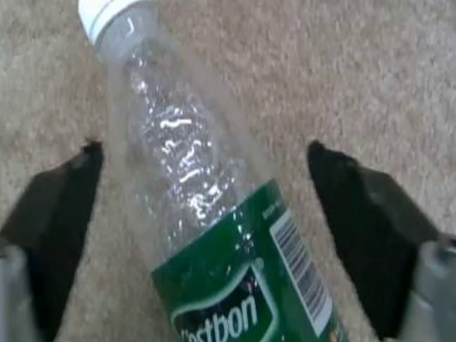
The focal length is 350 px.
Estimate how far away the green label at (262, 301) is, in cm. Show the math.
Physical size ≈ 5.2 cm
Opposite edges: (181, 341), (318, 275)
Apparent size = sqrt((318 - 181)^2 + (341 - 275)^2) = 152 px
Distance = focal length * physical size / apparent size = 350 * 5.2 / 152 = 12.0 cm
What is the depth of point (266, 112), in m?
0.181
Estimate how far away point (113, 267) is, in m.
0.171
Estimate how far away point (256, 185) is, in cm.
12.4
